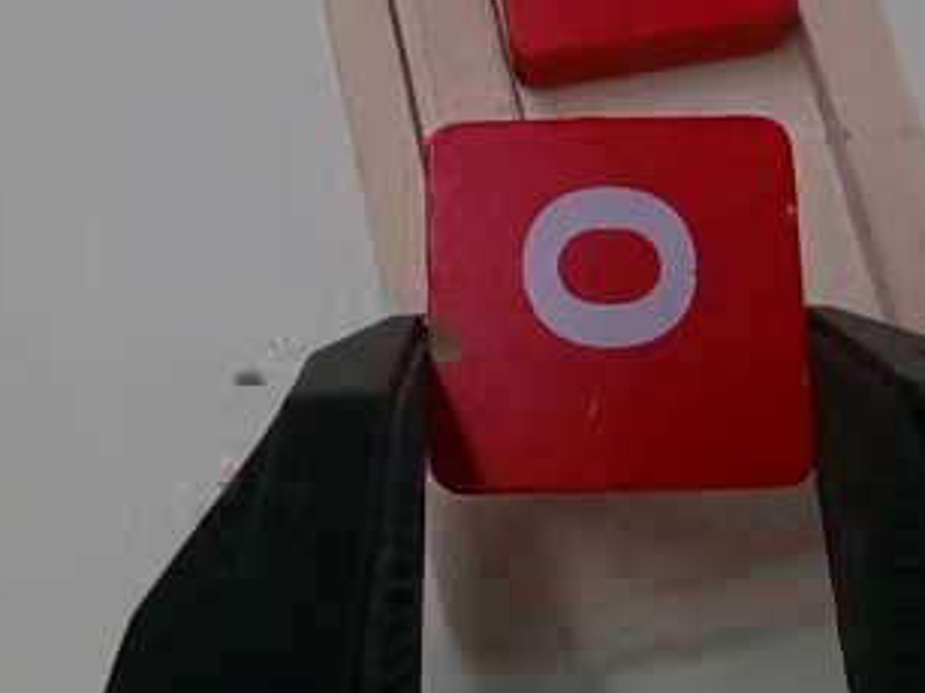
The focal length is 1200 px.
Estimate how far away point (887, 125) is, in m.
0.14
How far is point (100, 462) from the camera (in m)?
0.14
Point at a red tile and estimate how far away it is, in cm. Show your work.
Location: (613, 257)
Edge pixels: (432, 309), (802, 301)
Size in pixels = sqrt((802 - 432)^2 + (309 - 301)^2) = 370 px
Real size ≈ 3.0 cm
Depth = focal length * real size / size in pixels = 1200 * 3.0 / 370 = 9.7 cm
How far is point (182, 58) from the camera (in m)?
0.15
